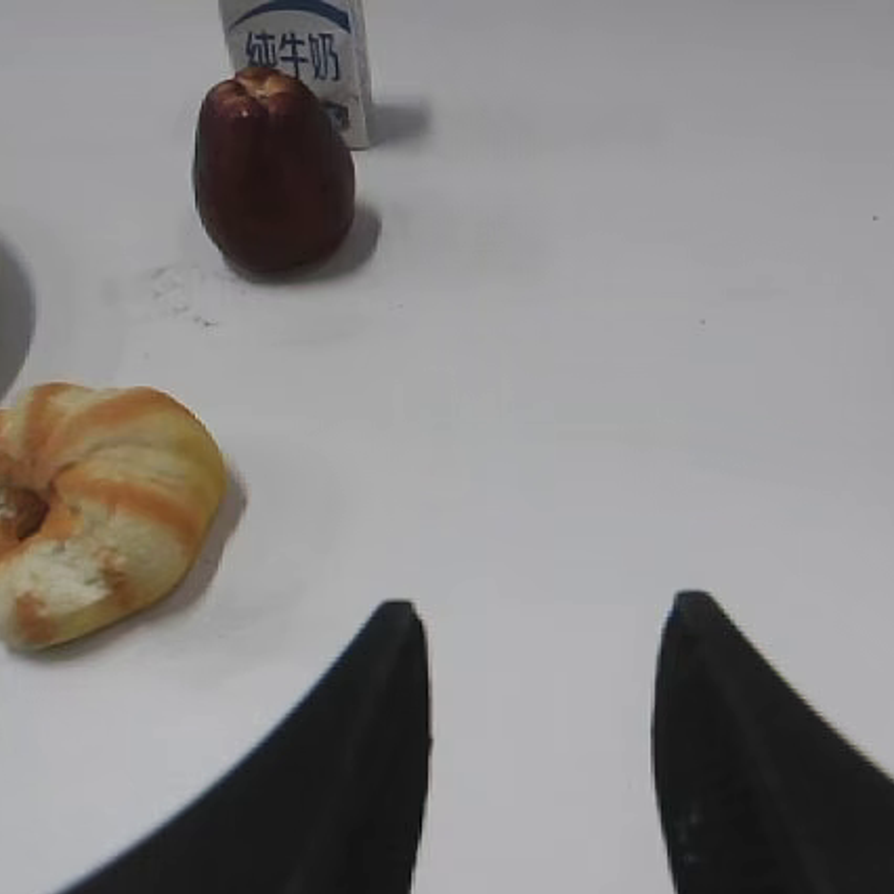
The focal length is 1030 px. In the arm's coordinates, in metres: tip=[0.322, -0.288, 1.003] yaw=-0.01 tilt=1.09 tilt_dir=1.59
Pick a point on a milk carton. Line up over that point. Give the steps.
Milk carton: at (296, 55)
Going straight down, the gripper lands: below the image
Offset right in the image ≈ -0.117 m
Offset up in the image ≈ 0.390 m
Image right, in the arm's axes = (cos(yaw), sin(yaw)) = (cos(-0.01), sin(-0.01)) = (1.000, -0.010)
Image up, in the arm's axes = (-sin(yaw), cos(yaw)) = (0.010, 1.000)
Move = offset right * image right + offset up * image up = -0.117 * (1.000, -0.010) + 0.390 * (0.010, 1.000) = (-0.113, 0.391) m
Target = tip + move = (0.322, -0.288) + (-0.113, 0.391) = (0.209, 0.103) m
Distance to move = sqrt((-0.113)^2 + 0.391^2) = 0.407 m
Lined up before the move (within 0.02 m)? 0.407 >= 0.02, so no
